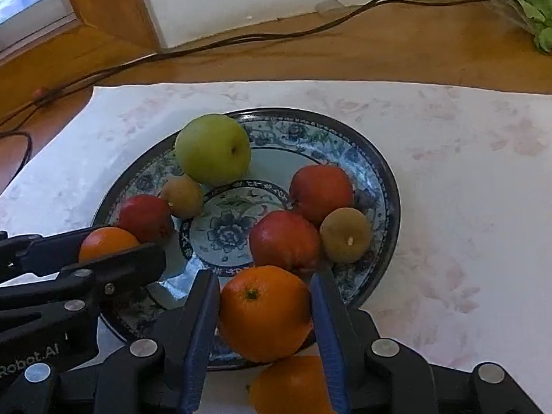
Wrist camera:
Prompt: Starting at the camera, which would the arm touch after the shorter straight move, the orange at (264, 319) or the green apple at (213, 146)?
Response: the orange

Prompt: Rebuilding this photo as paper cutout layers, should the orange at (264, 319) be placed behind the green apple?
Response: no

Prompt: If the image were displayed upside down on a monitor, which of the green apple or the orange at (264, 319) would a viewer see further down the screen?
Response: the green apple

